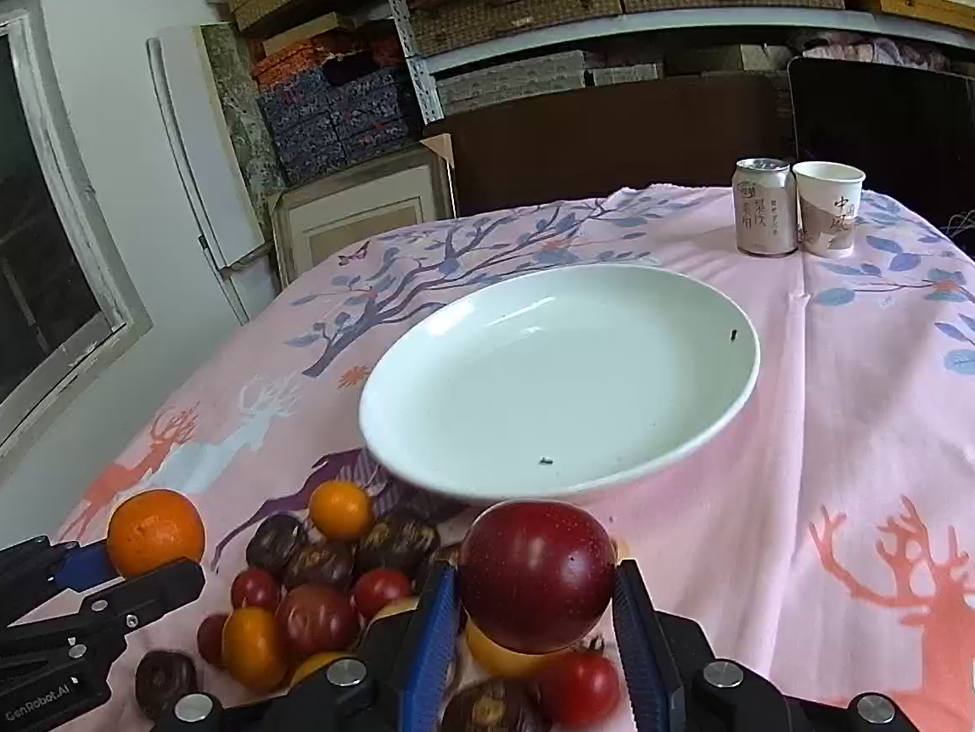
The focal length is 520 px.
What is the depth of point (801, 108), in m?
0.850
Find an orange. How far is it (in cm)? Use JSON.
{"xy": [155, 532], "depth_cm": 16.0}
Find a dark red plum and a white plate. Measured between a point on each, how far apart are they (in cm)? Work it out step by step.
Dark red plum: pixel (536, 576), depth ≈ 11.1 cm
White plate: pixel (560, 383), depth ≈ 34.8 cm
Gap in the image plane ≈ 7.0 cm
Depth gap = 34.8 - 11.1 = 23.7 cm
Distance = sqrt(gap in the image plane^2 + depth gap^2) = sqrt(7.0^2 + 23.7^2) = 24.7 cm
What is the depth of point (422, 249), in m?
0.673
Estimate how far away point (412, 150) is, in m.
1.230
